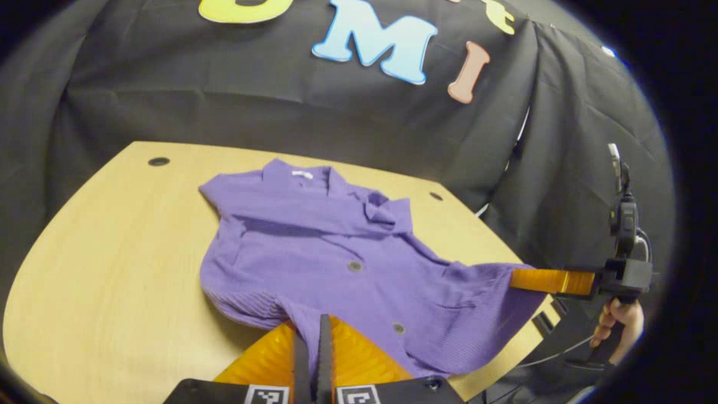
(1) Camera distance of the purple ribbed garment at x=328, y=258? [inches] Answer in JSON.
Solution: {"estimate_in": 13.7}
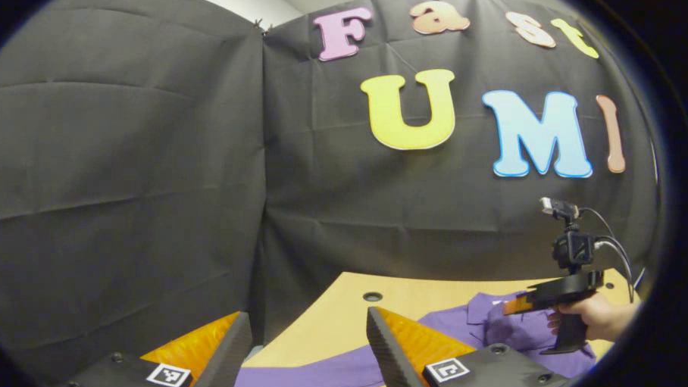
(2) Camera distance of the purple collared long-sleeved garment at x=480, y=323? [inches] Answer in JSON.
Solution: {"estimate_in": 15.5}
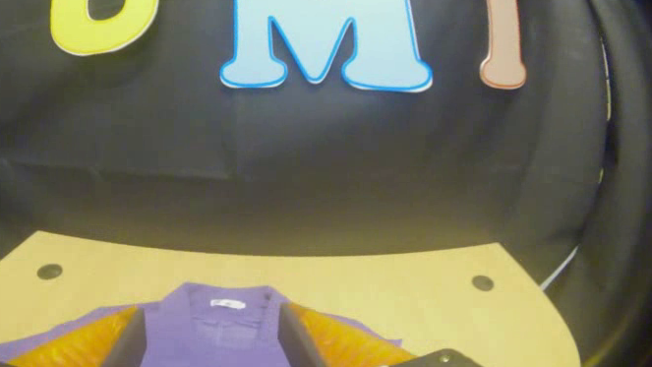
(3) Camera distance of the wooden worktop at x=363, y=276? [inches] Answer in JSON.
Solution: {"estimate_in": 21.1}
